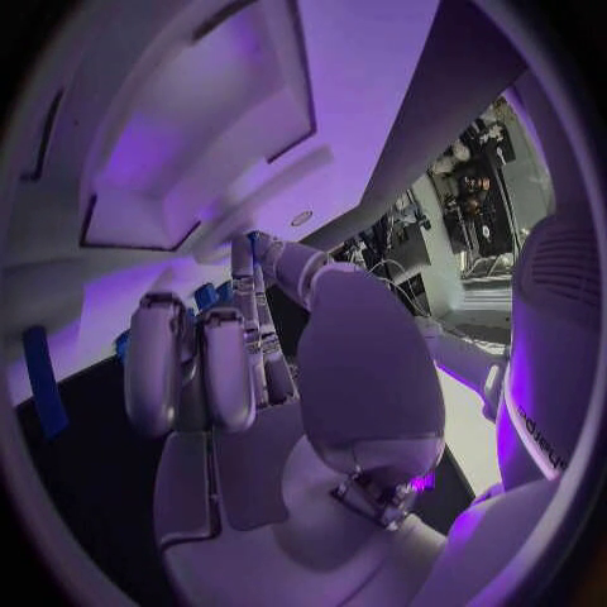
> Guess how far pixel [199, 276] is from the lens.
~5.5 in
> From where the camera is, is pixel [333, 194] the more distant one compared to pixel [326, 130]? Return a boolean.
true
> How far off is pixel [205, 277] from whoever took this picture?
~5.9 in
